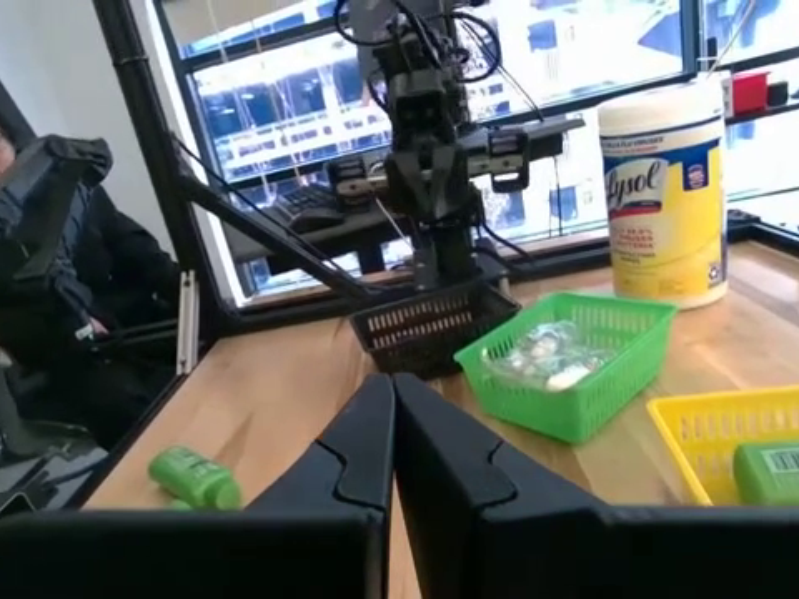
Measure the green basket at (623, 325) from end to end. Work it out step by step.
Physical size ≈ 17.0 cm
Edges: (492, 414), (667, 305)
Size in pixels = √((667 − 492)² + (414 − 305)²) = 206 px
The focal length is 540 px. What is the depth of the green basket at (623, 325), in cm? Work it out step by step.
Depth = focal length × physical size / size in pixels = 540 × 17.0 / 206 = 44.6 cm
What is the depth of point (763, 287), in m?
0.564
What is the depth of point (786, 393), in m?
0.310
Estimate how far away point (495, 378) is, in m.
0.389
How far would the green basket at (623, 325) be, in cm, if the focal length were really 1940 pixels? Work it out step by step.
Depth = focal length × physical size / size in pixels = 1940 × 17.0 / 206 = 160.1 cm
